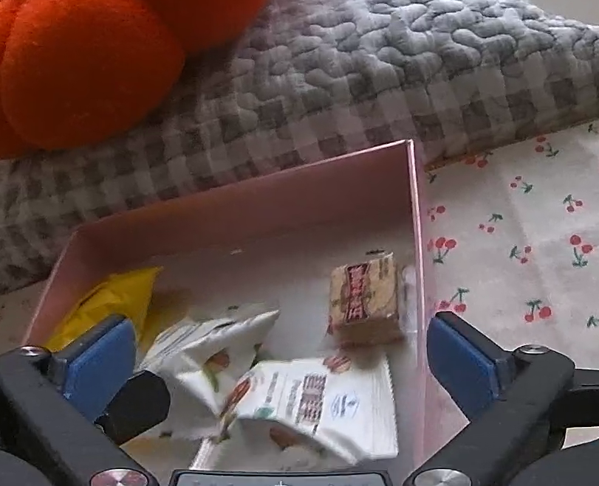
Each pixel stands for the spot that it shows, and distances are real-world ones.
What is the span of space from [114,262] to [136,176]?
6.9cm

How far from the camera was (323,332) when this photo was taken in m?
0.297

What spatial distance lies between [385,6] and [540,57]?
4.53 inches

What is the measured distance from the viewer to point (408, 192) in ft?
1.030

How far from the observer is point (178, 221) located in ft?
1.207

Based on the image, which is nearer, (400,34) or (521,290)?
(521,290)

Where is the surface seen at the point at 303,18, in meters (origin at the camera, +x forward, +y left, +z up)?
(0.386, -0.003, 0.166)

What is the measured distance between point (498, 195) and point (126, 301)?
0.235 meters

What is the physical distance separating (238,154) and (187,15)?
100 mm

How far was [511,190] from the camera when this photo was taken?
0.993 feet

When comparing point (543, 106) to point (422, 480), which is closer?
point (422, 480)

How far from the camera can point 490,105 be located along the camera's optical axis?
1.050 ft

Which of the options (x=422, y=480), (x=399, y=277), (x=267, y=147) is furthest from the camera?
(x=267, y=147)

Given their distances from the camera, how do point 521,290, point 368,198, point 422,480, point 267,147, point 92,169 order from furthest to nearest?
point 92,169 > point 267,147 > point 368,198 > point 521,290 > point 422,480

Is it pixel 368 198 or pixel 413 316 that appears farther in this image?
pixel 368 198

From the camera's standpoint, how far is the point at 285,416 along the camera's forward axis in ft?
0.716

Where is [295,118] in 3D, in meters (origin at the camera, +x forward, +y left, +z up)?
(0.353, 0.002, 0.081)

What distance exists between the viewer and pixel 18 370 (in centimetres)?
8.4

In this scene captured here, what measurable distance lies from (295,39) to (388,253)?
18.1 centimetres

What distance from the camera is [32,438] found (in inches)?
2.72

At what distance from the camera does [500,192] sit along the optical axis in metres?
0.305

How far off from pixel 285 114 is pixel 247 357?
0.531 ft

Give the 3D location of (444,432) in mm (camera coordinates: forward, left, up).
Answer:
(233, -65, -86)
